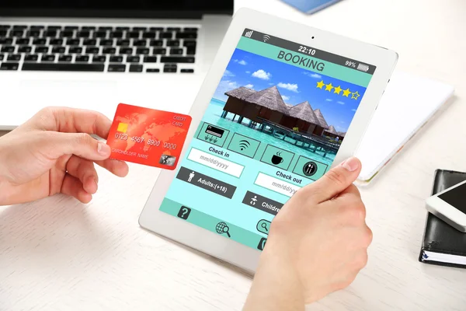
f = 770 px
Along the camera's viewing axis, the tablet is 805 millimetres out.
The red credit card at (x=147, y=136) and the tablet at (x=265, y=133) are 122 millimetres apart.
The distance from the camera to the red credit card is 801 millimetres.
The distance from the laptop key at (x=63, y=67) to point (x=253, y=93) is 288 millimetres.
